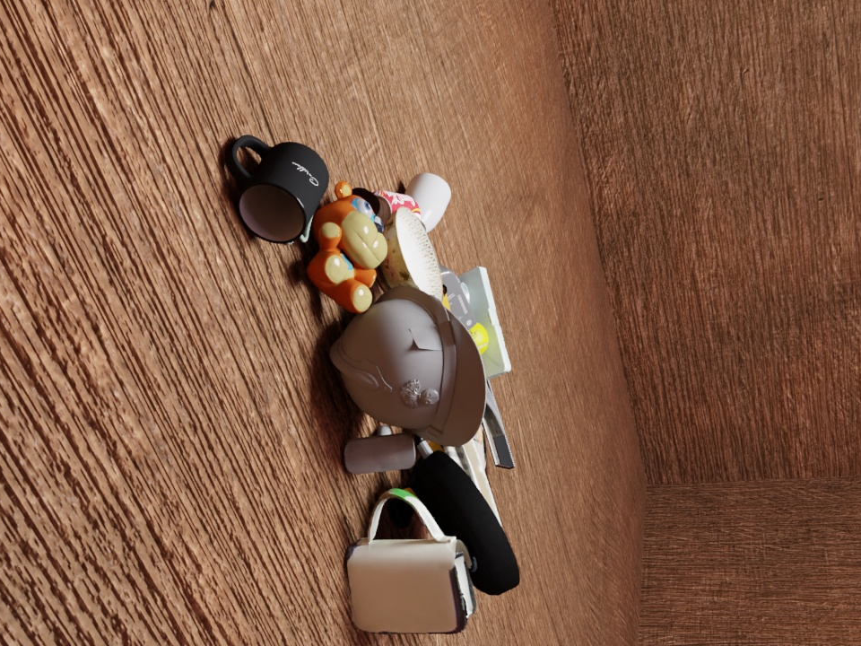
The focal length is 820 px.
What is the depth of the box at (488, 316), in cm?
146.4
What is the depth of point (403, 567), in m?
0.978
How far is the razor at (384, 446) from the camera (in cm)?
109.0
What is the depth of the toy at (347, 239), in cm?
103.2
